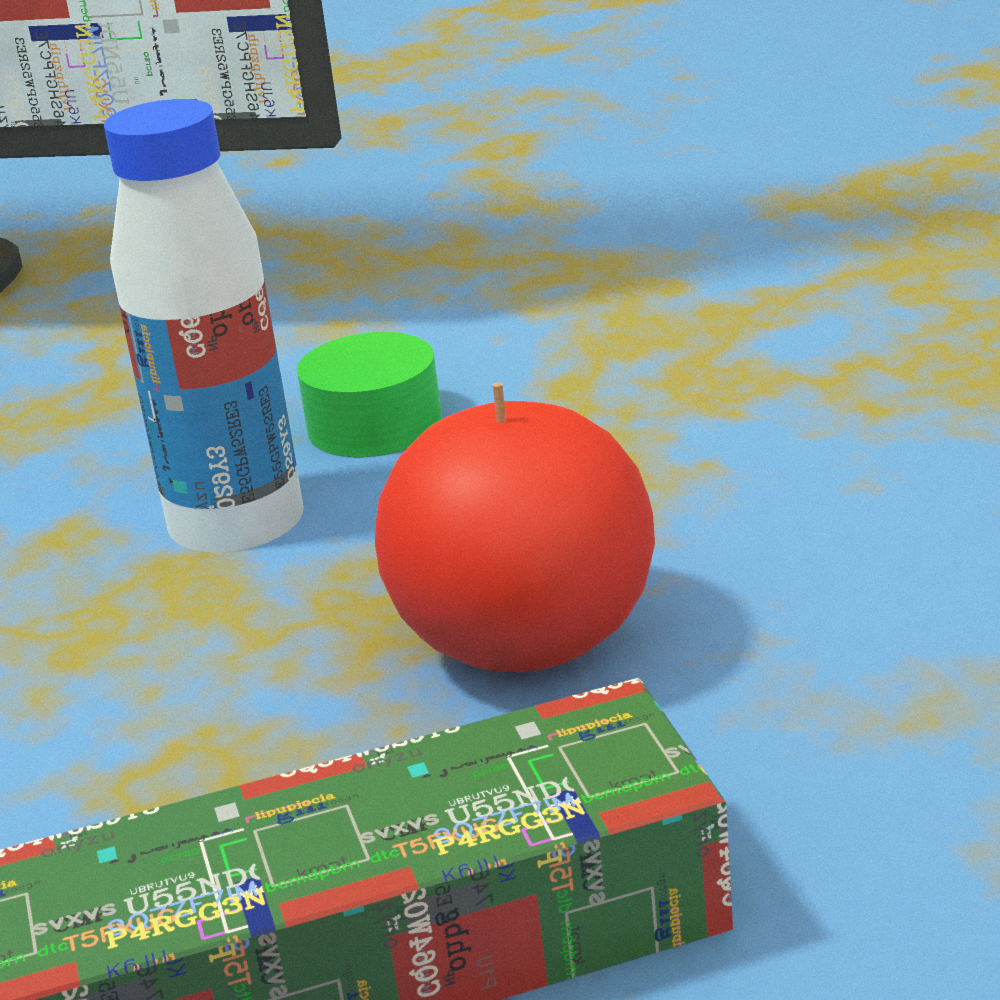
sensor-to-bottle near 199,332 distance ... 21.5 inches
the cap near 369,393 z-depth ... 24.2 inches
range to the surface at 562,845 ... 15.5 inches
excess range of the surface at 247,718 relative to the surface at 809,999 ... 4.2 inches
